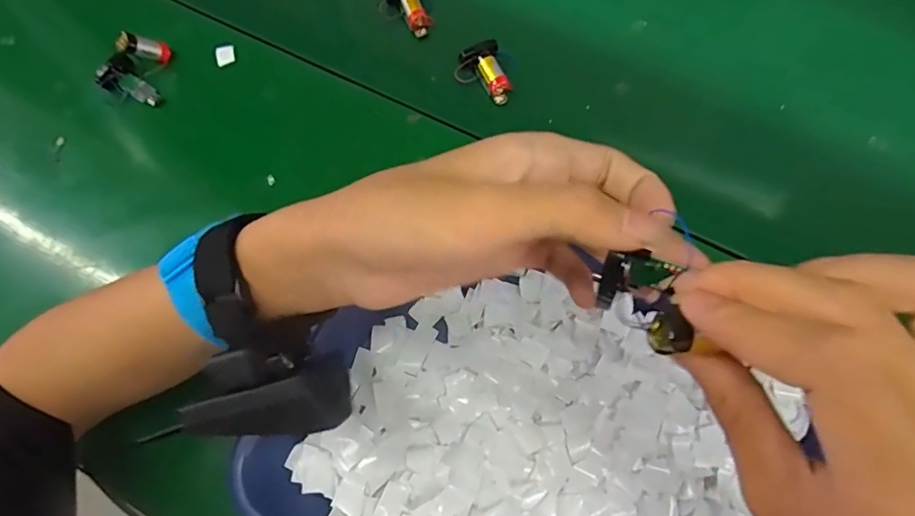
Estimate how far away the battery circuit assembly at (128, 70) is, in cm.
43.5
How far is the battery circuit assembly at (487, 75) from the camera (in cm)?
43.5
